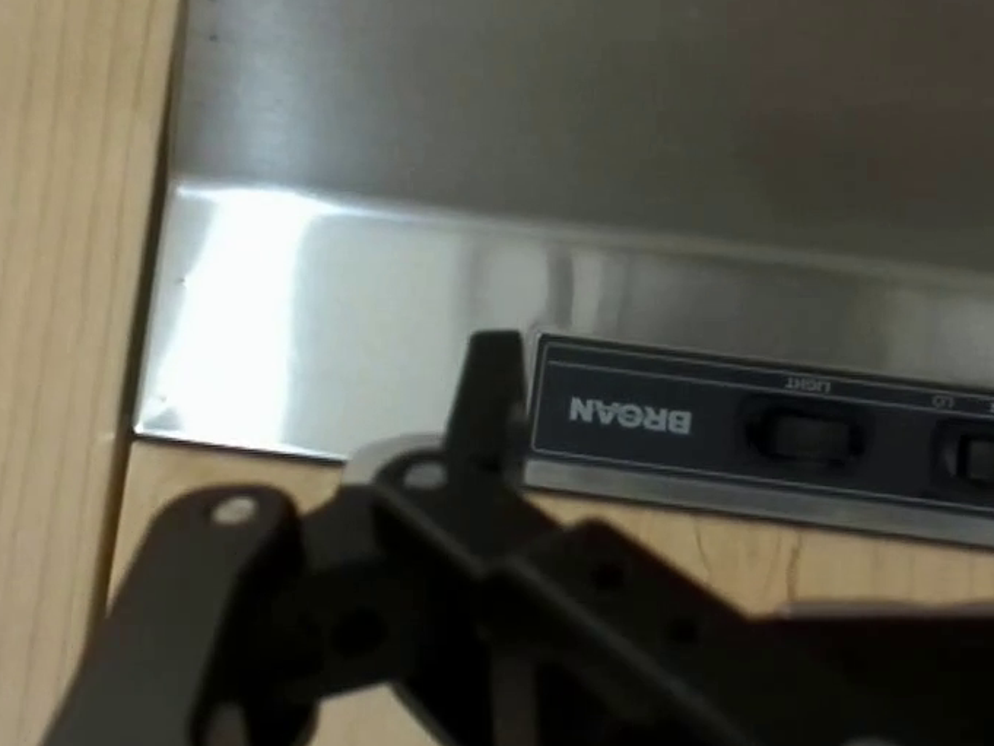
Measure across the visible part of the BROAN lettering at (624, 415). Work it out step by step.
Physical size ≈ 2.9 cm
Edges: (569, 409), (691, 423)
Size in the image = √((691 − 569)² + (423 − 409)²) = 123 px
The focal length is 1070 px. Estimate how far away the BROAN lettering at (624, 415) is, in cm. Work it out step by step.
Depth = focal length × physical size ÷ size in the image = 1070 × 2.9 ÷ 123 = 25.2 cm
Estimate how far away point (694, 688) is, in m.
0.078
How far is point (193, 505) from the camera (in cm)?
10.5
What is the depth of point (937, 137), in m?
0.207
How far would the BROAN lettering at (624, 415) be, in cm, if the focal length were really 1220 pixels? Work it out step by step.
Depth = focal length × physical size ÷ size in the image = 1220 × 2.9 ÷ 123 = 28.8 cm
